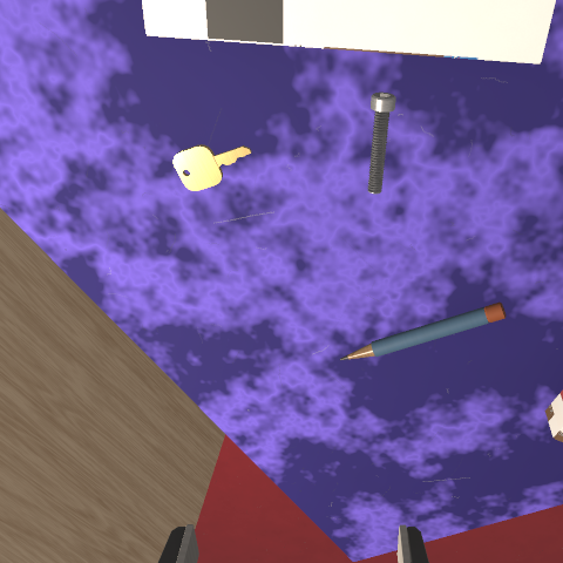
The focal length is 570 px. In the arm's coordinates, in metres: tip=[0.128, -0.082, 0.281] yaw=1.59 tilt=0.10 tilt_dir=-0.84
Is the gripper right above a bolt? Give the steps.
Bolt: at (379, 137)
Going straight down, the gripper lands at: (353, 167)
Offset right in the image ~ 0.013 m
Offset up in the image ~ 0.020 m
Image right, in the arm's axes = (cos(yaw), sin(yaw)) = (cos(1.59), sin(1.59)) = (-0.019, 1.000)
Image up, in the arm's axes = (-sin(yaw), cos(yaw)) = (-1.000, -0.019)
Move = offset right * image right + offset up * image up = 0.013 * (-0.019, 1.000) + 0.020 * (-1.000, -0.019) = (-0.020, 0.013) m
Goal = tip + move = (0.128, -0.082) + (-0.020, 0.013) = (0.108, -0.069) m
Distance to move = sqrt((-0.020)**2 + 0.013**2) = 0.024 m
Lined up (within 0.02 m)? 0.024 >= 0.02, so no
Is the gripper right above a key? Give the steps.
Key: at (204, 165)
Going straight down, the gripper lands at: (353, 167)
Offset right in the image ~ -0.083 m
Offset up in the image ~ 0.000 m
Image right, in the arm's axes = (cos(yaw), sin(yaw)) = (cos(1.59), sin(1.59)) = (-0.019, 1.000)
Image up, in the arm's axes = (-sin(yaw), cos(yaw)) = (-1.000, -0.019)
Move = offset right * image right + offset up * image up = -0.083 * (-0.019, 1.000) + 0.000 * (-1.000, -0.019) = (0.002, -0.083) m
Goal = tip + move = (0.128, -0.082) + (0.002, -0.083) = (0.130, -0.165) m
Distance to move = sqrt(0.002**2 + (-0.083)**2) = 0.083 m
Lined up (within 0.02 m)? 0.083 >= 0.02, so no
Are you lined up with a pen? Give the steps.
Pen: at (432, 331)
Going straight down, the gripper lands at: (353, 167)
Offset right in the image ~ 0.051 m
Offset up in the image ~ -0.104 m
Image right, in the arm's axes = (cos(yaw), sin(yaw)) = (cos(1.59), sin(1.59)) = (-0.019, 1.000)
Image up, in the arm's axes = (-sin(yaw), cos(yaw)) = (-1.000, -0.019)
Move = offset right * image right + offset up * image up = 0.051 * (-0.019, 1.000) + (-0.104) * (-1.000, -0.019) = (0.103, 0.053) m
Goal = tip + move = (0.128, -0.082) + (0.103, 0.053) = (0.231, -0.029) m
Distance to move = sqrt(0.103**2 + 0.053**2) = 0.116 m
Lined up (within 0.02 m)? 0.116 >= 0.02, so no
